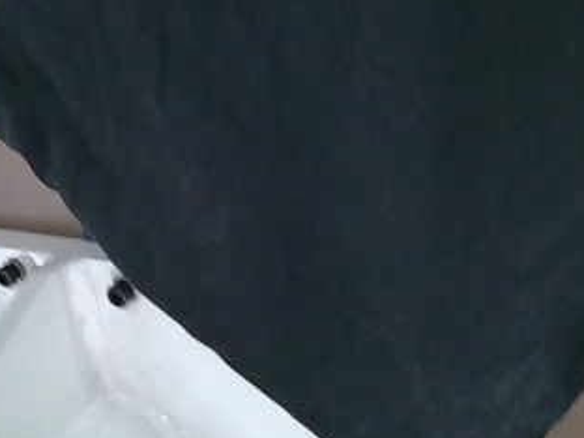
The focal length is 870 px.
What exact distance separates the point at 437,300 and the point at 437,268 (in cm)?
1.1

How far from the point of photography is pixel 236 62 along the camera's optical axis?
26.8 cm

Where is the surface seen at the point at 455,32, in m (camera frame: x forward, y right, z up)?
(0.236, 0.042, 0.049)

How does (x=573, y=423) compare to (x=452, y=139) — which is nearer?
(x=452, y=139)

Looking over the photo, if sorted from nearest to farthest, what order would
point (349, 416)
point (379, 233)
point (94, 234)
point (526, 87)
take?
point (526, 87), point (379, 233), point (349, 416), point (94, 234)

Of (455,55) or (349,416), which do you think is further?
(349,416)

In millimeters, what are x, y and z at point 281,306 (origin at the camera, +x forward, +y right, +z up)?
(298, -4, -30)

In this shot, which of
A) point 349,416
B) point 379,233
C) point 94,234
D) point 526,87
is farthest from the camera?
point 94,234

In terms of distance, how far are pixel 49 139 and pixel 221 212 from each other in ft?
0.244

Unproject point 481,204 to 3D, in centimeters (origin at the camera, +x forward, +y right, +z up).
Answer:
(25.4, 5.3, 0.4)

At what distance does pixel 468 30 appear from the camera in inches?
9.25

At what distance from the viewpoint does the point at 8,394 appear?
30.3 cm

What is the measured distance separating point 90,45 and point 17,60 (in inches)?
1.37

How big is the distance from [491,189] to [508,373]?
0.201 ft

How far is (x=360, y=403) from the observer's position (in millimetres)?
298

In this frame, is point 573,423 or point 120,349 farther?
point 120,349

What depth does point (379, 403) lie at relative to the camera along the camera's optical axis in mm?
295

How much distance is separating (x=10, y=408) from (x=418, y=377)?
0.476 feet

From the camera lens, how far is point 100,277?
32.9 centimetres

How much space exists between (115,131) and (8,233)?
87 millimetres

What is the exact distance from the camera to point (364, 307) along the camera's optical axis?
28.3 cm

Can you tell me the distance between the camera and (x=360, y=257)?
27.6cm

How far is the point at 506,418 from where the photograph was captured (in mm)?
280
